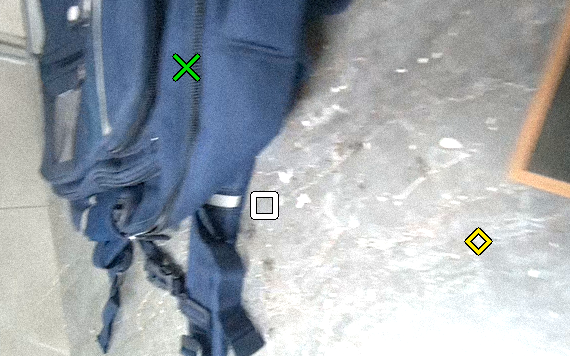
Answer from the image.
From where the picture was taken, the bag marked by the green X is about 21.0 centimetres away.
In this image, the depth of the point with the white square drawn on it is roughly 28.0 centimetres.
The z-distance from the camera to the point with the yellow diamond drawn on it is 16.4 centimetres.
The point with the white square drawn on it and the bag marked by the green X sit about 11.3 centimetres from each other.
